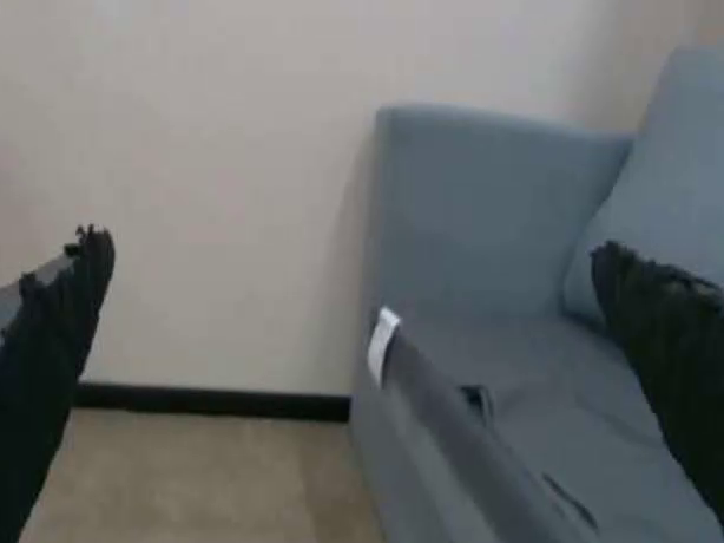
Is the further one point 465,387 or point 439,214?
point 439,214

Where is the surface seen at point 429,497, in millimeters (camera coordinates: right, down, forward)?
(88, 229, 794)

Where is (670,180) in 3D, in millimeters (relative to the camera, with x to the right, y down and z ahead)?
(540, -122, 1070)

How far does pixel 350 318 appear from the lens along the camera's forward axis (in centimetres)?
137.5

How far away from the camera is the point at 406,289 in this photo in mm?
1200

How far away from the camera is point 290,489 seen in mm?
1120

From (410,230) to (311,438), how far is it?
419mm

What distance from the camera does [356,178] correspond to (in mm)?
1331

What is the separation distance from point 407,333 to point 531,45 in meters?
0.722

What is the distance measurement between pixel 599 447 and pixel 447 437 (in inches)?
7.14

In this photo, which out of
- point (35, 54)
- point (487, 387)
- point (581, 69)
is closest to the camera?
point (487, 387)

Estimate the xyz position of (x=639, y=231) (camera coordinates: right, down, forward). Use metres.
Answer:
(0.490, -0.054, 1.077)

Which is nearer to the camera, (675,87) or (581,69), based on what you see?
(675,87)

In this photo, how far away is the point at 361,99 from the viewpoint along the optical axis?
1.307 meters

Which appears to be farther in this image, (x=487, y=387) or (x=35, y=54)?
(x=35, y=54)

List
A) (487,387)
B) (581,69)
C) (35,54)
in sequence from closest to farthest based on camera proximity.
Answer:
(487,387)
(35,54)
(581,69)

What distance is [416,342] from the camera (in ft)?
3.026

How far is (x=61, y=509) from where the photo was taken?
0.946m

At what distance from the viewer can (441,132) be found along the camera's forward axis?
120.7cm

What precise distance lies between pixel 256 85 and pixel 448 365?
67.7cm

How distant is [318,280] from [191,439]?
0.391 meters

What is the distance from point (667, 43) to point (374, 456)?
1075mm

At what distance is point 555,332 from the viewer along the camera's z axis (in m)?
1.088
